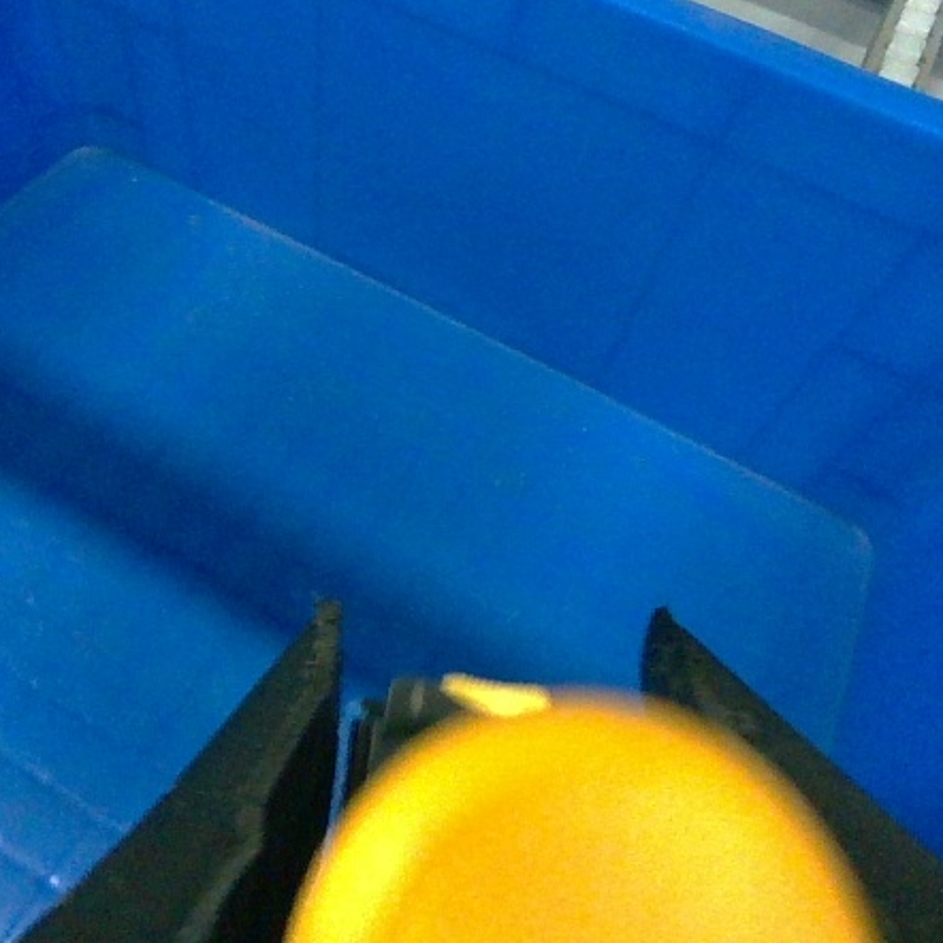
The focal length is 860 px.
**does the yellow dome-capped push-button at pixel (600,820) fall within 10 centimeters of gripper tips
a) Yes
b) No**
a

